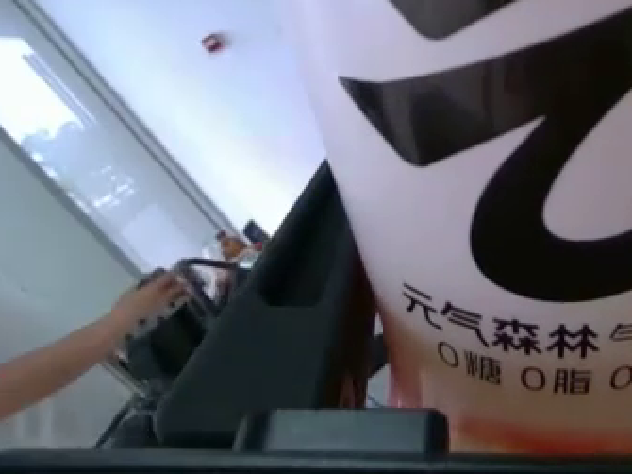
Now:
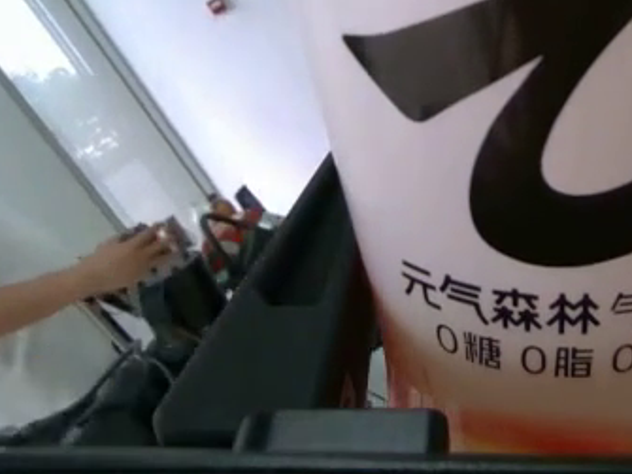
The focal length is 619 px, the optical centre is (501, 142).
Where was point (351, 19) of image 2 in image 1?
moved
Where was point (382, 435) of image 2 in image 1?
on the gripper
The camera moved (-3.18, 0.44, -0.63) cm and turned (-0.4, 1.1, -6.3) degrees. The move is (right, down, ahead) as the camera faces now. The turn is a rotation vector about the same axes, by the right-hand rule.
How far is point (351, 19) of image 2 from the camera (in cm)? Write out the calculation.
Match in image 1: it moved, so can't triangulate
Depth by eye ≈ 6.1 cm
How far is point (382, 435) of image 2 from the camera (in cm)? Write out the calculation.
Match in image 1: it moves with the camera, so can't triangulate
Depth by eye ≈ 5.9 cm
